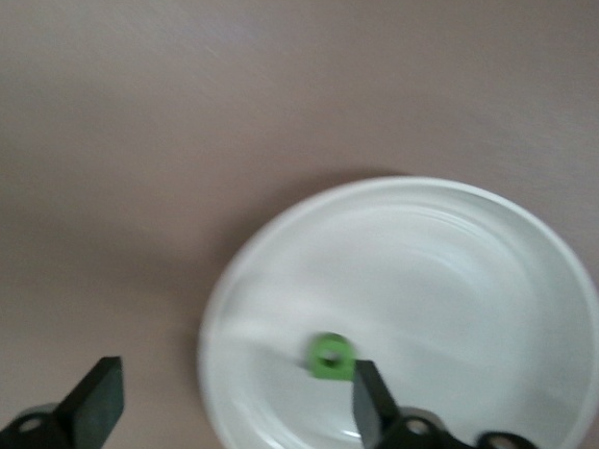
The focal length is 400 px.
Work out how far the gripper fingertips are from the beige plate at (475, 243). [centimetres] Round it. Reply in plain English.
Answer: Approximately 13cm.
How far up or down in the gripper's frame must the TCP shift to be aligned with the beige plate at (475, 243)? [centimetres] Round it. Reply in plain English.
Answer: Go 4cm up.
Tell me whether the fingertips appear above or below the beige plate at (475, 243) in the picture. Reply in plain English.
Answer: The fingertips appear below the beige plate at (475, 243) in the picture.
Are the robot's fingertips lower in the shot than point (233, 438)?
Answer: No.
